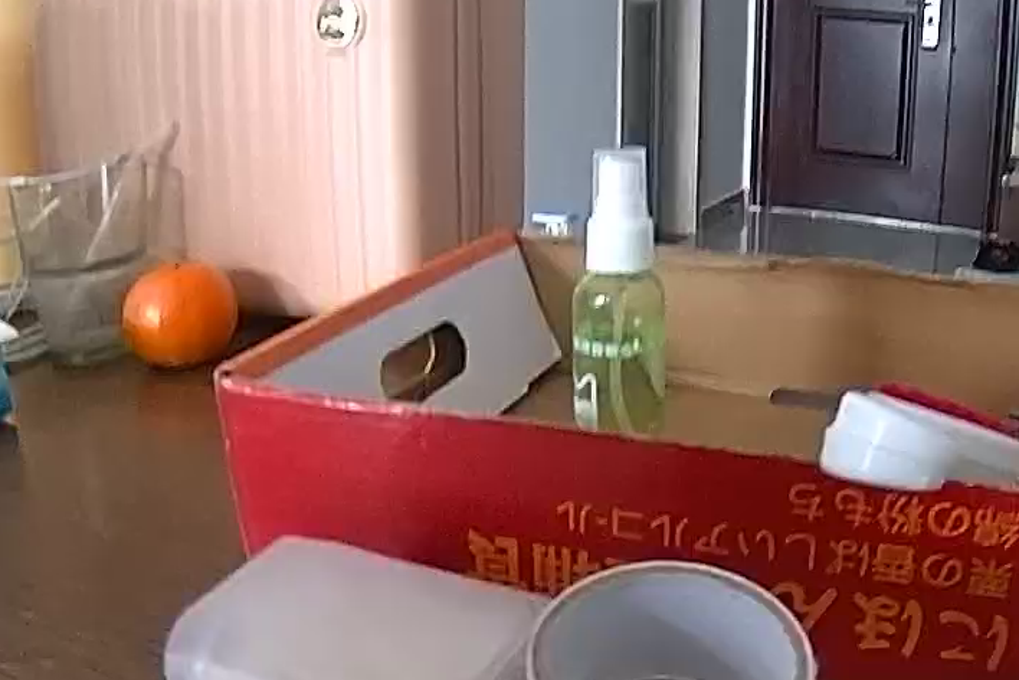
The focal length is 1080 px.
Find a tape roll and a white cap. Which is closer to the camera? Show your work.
Tape roll: pixel (701, 625), depth ≈ 15.6 cm
White cap: pixel (621, 235), depth ≈ 34.9 cm
Comparison: 15.6 < 34.9
Closer to the camera: tape roll
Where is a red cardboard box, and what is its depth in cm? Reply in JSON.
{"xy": [405, 424], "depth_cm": 29.3}
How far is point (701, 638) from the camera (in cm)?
15.7
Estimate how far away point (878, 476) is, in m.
0.204
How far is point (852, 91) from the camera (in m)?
4.507
